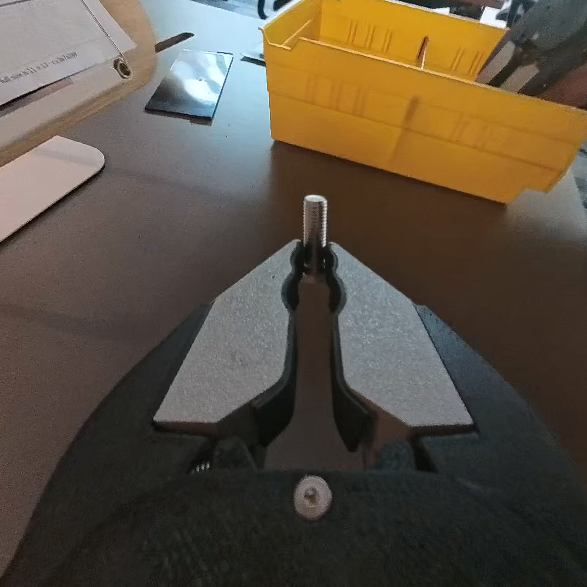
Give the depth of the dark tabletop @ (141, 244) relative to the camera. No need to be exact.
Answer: It's roughly 25 centimeters from the lens.
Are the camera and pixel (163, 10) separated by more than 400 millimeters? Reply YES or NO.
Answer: YES
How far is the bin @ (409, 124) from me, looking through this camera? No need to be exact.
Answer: The bin @ (409, 124) sits about 28 centimeters away.
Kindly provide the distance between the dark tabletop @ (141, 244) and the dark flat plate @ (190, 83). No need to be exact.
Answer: 28 centimeters
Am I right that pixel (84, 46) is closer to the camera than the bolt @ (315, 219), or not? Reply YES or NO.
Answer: NO
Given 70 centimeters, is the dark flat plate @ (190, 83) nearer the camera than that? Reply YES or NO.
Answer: YES
